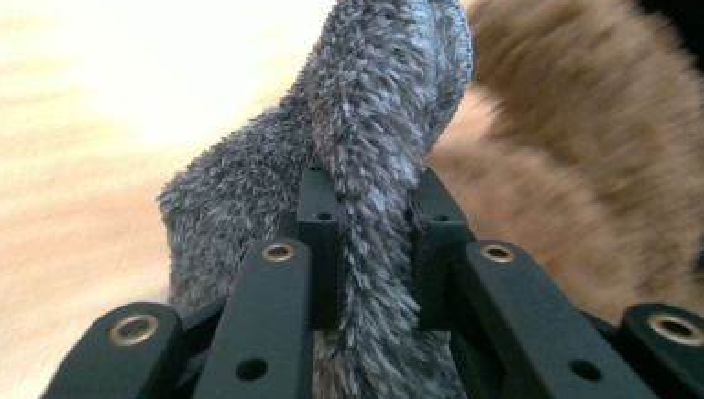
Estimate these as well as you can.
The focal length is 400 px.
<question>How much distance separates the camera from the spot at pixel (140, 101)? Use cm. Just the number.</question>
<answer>26.7</answer>
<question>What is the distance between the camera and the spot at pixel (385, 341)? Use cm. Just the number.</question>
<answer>8.4</answer>
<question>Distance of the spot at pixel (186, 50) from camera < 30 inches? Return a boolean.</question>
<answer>True</answer>
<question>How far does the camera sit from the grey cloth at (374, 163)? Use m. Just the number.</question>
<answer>0.095</answer>
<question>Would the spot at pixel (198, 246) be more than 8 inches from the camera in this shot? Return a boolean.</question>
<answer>False</answer>
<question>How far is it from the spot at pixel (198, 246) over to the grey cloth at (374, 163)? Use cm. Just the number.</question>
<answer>8.2</answer>
